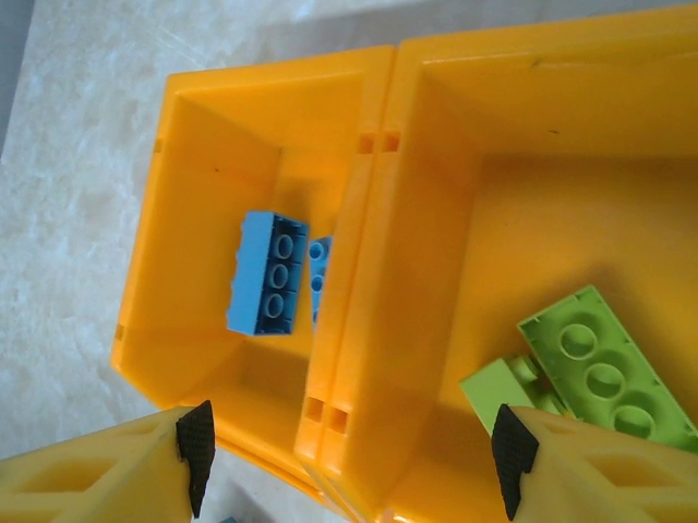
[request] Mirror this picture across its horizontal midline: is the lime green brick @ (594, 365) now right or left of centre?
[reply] right
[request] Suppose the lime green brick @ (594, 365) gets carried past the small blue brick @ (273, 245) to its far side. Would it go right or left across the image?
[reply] left
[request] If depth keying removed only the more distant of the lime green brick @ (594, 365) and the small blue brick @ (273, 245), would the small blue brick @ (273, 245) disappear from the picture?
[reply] yes
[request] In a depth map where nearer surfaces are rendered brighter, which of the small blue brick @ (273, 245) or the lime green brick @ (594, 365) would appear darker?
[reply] the small blue brick
